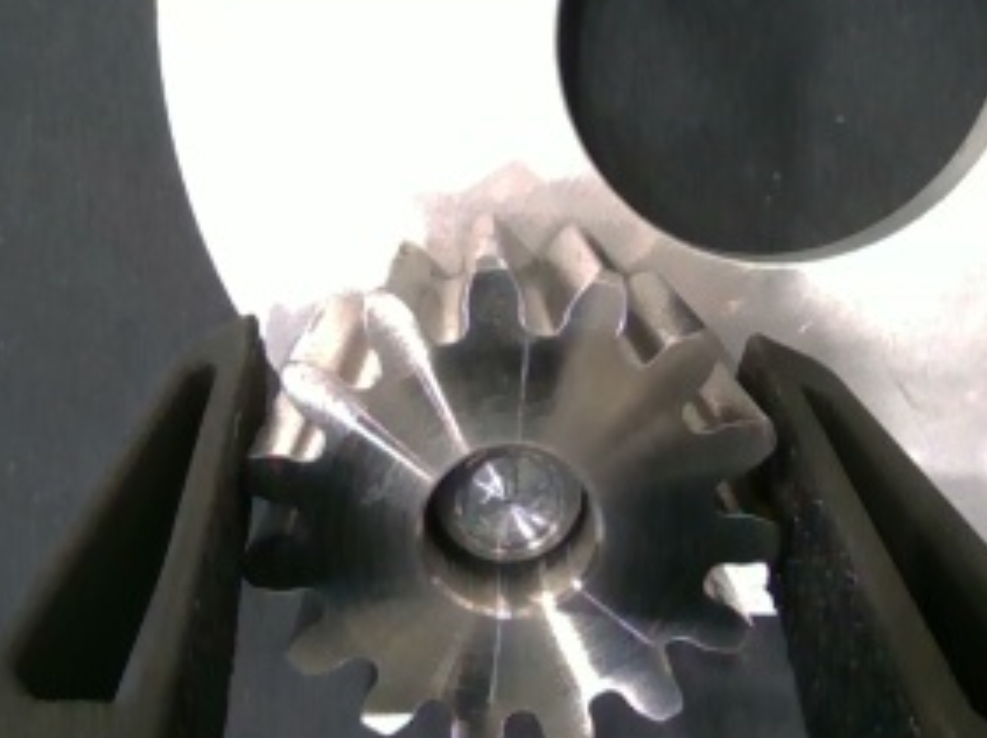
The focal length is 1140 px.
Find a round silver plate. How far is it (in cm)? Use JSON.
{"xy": [330, 64], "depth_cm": 12.6}
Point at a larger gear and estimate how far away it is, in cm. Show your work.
Location: (502, 557)
Edges: (257, 489), (726, 489)
Size in the image = 726 - 257 = 469 px
Actual size ~ 4.3 cm
Depth = focal length * actual size / size in the image = 1140 * 4.3 / 469 = 10.5 cm
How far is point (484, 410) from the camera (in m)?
0.100
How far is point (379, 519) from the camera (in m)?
0.103
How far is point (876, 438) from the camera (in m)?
0.106
